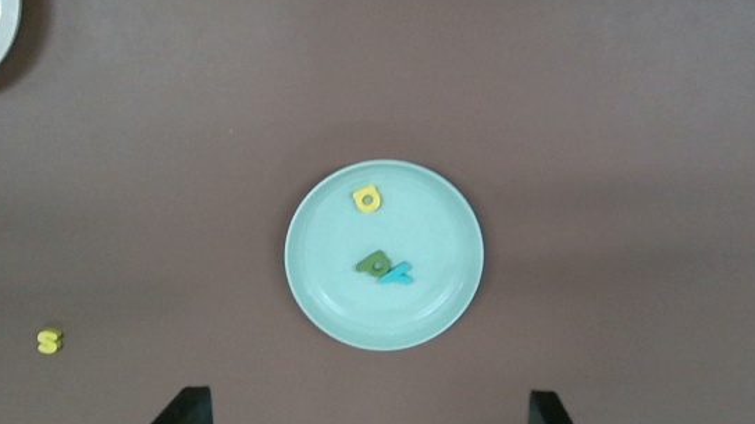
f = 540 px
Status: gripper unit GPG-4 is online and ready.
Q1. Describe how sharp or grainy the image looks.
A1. The image looks slightly soft and grainy.

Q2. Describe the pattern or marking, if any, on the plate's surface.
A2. The plate is plain, with no printed pattern visible.

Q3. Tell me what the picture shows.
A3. A light turquoise plate holding a few small letter-shaped pieces sits on a brown surface, with a yellow piece off to the left, part of a pale round object at the top-left corner and dark gripper tips at the bottom edge.

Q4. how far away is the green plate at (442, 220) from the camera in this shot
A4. Roughly 55.1 cm

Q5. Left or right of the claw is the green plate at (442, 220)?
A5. Right

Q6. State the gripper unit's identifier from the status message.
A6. The gripper unit's identifier is GPG-4.

